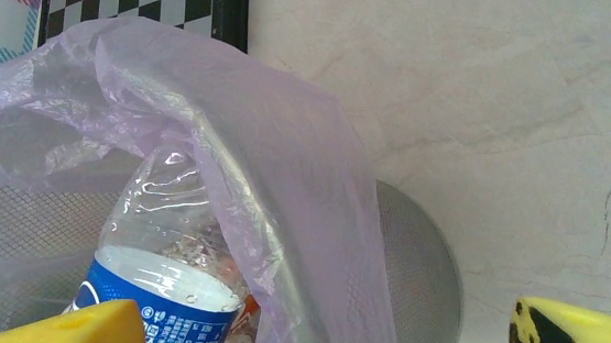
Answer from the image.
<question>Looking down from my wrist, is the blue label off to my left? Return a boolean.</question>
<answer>True</answer>
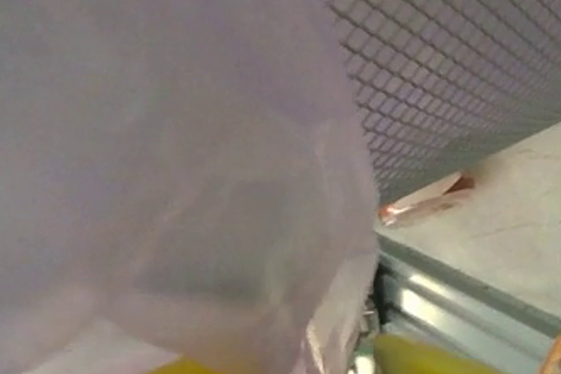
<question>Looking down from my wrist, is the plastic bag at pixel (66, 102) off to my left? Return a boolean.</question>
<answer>True</answer>
